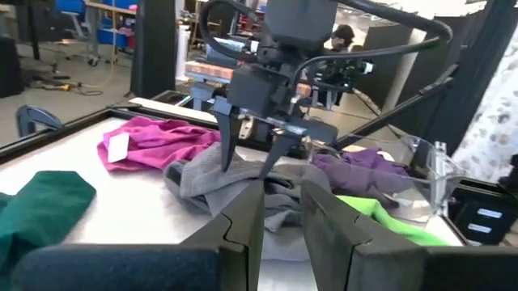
Which side of the image centre is crowded by the dark green towel at [42, 212], right or left?
A. left B. right
=> A
The dark green towel at [42, 212] gets reached by a sideways scan starting at the image centre if the scan goes which way, right or left?
A. left B. right
=> A
